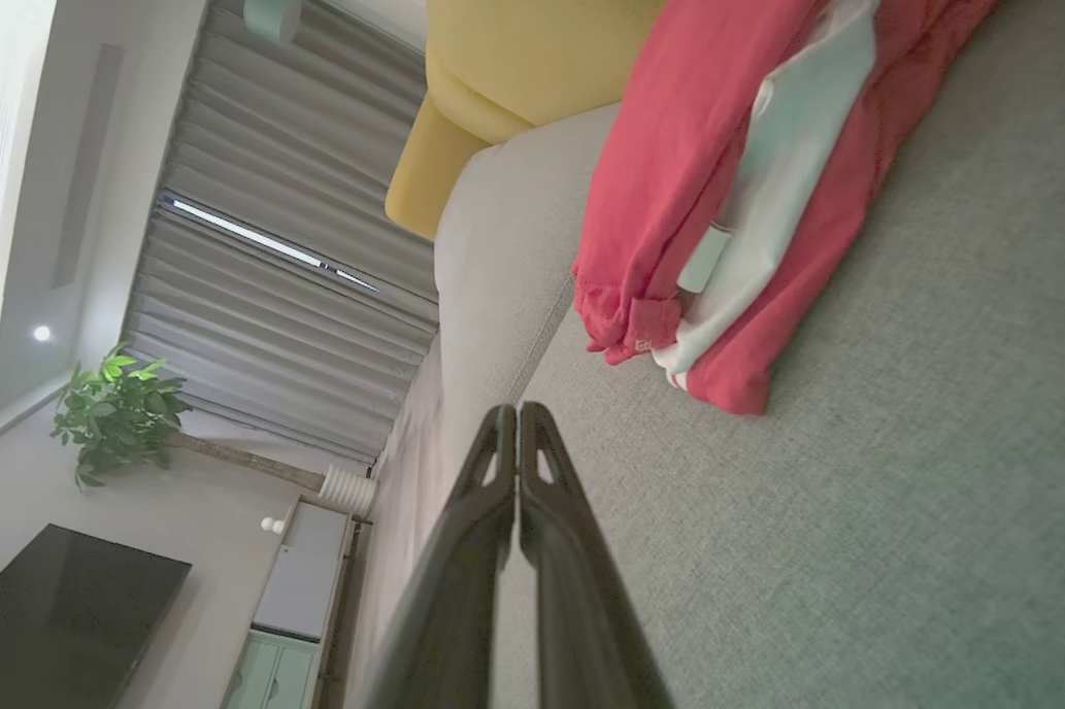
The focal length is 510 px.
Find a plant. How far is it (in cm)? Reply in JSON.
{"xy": [115, 409], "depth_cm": 283.6}
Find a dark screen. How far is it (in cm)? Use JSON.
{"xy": [27, 617], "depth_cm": 202.7}
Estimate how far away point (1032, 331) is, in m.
0.119
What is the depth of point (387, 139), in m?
3.308
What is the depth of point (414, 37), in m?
2.767
